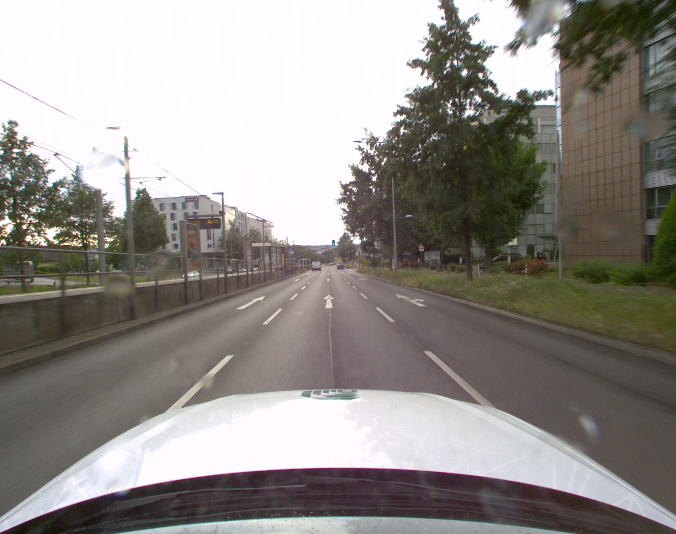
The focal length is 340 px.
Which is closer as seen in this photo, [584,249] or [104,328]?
[104,328]

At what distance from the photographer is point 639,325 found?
6.41 meters

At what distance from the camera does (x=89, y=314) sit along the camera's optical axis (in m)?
7.35

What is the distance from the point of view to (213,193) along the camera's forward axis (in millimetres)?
17073

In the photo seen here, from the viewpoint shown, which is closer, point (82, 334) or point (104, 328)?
point (82, 334)

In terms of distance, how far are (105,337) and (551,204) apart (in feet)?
216

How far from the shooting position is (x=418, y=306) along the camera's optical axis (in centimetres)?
1181

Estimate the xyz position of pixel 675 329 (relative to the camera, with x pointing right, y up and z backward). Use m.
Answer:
(5.43, -0.99, -5.79)

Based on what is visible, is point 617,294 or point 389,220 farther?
point 389,220

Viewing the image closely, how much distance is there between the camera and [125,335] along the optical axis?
293 inches

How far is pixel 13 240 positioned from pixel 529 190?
4220cm

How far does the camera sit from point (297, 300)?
1407 centimetres

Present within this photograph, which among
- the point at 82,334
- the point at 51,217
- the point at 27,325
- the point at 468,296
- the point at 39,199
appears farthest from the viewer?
the point at 51,217

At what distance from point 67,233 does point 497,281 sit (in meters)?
40.4

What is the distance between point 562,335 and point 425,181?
9925 millimetres

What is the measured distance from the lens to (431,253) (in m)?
51.9

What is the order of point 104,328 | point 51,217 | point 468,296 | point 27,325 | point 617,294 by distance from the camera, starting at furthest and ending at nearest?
1. point 51,217
2. point 468,296
3. point 617,294
4. point 104,328
5. point 27,325

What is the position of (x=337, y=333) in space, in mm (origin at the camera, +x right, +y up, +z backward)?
(-31, -1398, -7381)

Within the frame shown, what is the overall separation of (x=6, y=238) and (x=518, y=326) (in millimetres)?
36501

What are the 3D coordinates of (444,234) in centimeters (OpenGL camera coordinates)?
(462, 142, -1517)

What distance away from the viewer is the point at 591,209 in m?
31.0

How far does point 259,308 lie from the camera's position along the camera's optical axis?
11.8 m

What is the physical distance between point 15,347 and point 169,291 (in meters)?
5.64
